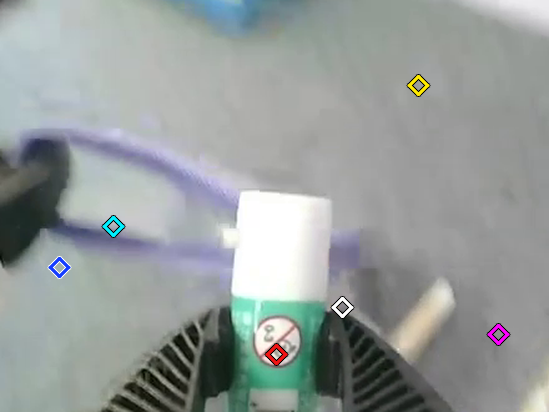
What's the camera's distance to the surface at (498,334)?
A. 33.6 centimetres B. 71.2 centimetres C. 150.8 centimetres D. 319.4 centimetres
A
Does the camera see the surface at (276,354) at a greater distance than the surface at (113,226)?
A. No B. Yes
A
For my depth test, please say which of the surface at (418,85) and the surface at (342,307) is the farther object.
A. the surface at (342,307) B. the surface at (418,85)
B
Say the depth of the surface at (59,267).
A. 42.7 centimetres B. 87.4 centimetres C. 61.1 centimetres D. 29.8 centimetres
A
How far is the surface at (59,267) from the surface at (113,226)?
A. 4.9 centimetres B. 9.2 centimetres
A
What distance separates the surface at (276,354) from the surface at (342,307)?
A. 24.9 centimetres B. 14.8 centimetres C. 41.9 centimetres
A
